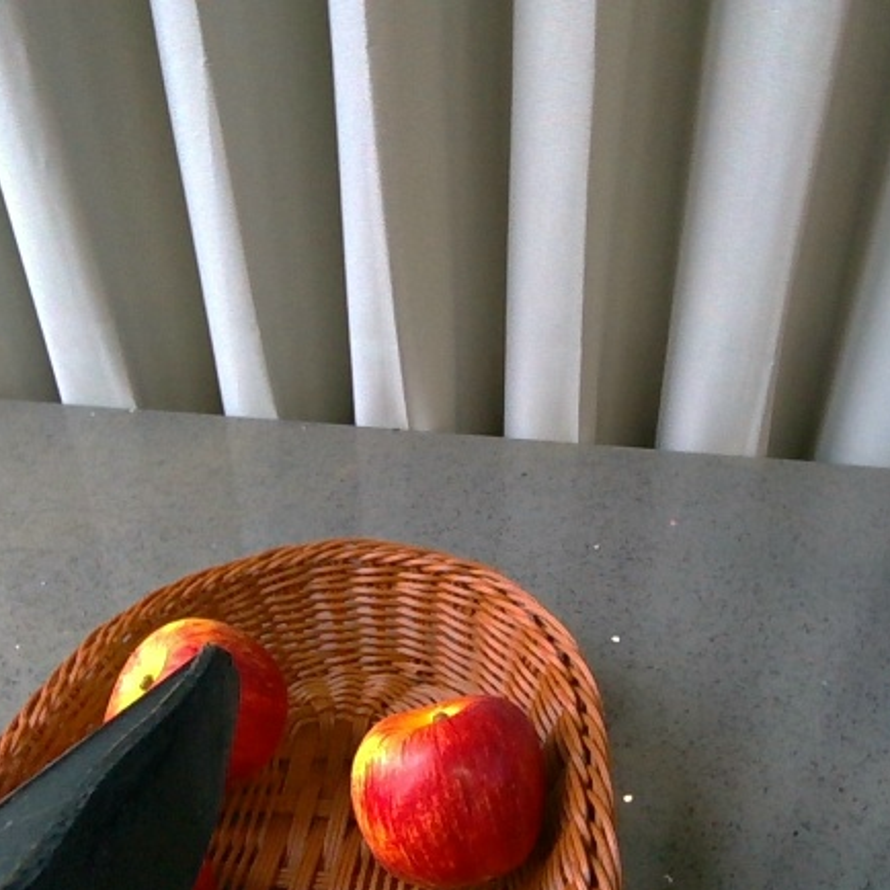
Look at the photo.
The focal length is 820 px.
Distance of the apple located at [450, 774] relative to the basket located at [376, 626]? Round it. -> 16 centimeters
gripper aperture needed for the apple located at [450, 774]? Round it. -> 7 centimeters
